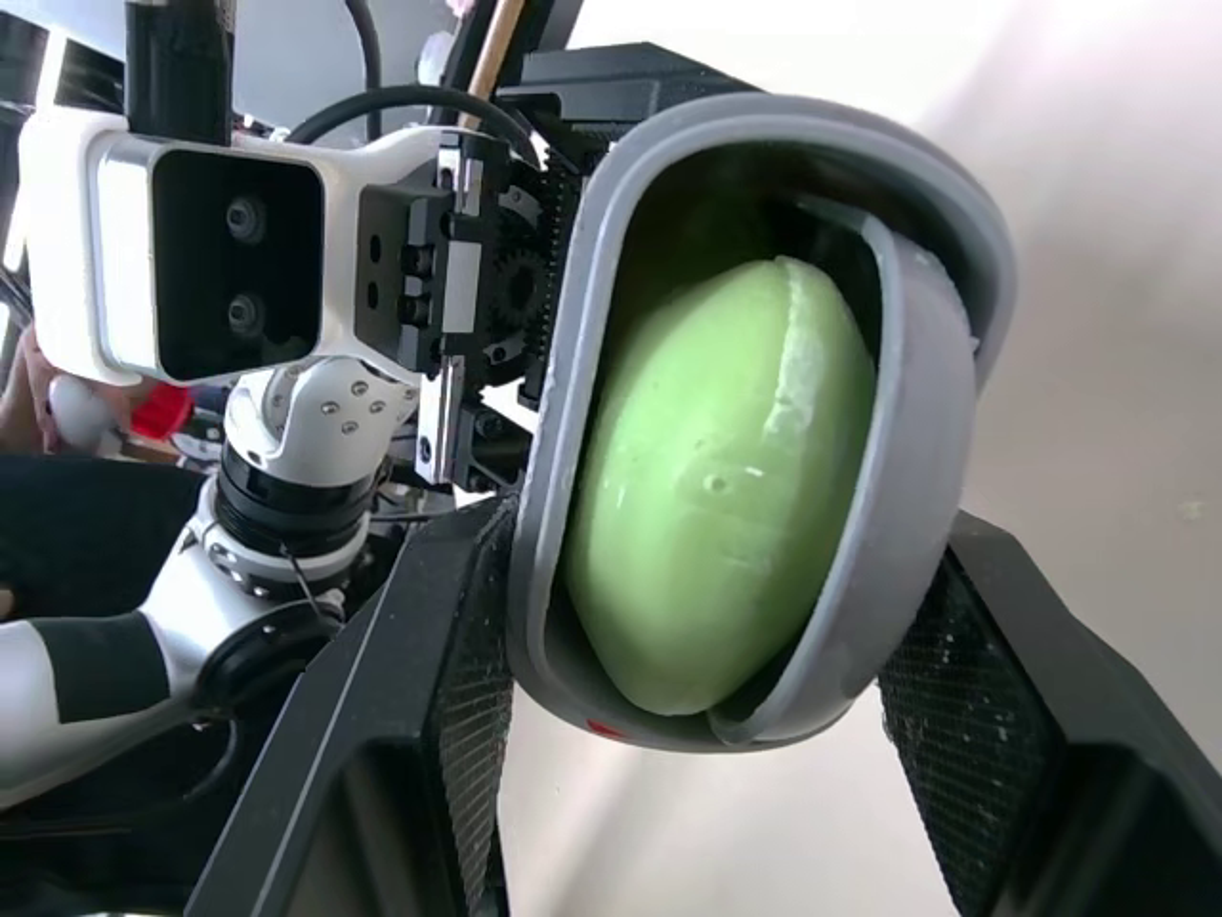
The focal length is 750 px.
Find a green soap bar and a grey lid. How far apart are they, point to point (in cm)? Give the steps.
Green soap bar: at (726, 497), depth ≈ 6.0 cm
Grey lid: at (917, 402), depth ≈ 6.0 cm
Difference across the image ≈ 1.7 cm
Depth difference = 6.0 − 6.0 = 0.0 cm
Straight-line distance = √(difference across the image² + depth difference²) = √(1.7² + 0.0²) = 1.7 cm
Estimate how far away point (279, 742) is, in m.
0.06
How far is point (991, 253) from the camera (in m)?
0.07
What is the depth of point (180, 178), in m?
0.12
